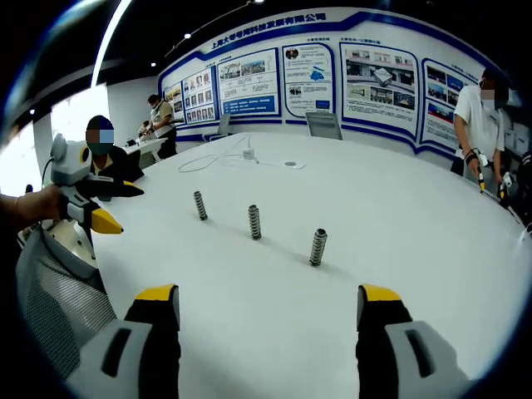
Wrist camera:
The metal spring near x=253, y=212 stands 5.7 cm high.
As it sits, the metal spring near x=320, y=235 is 5.8 cm tall.
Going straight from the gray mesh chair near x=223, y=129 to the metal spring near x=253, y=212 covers 276.8 cm.
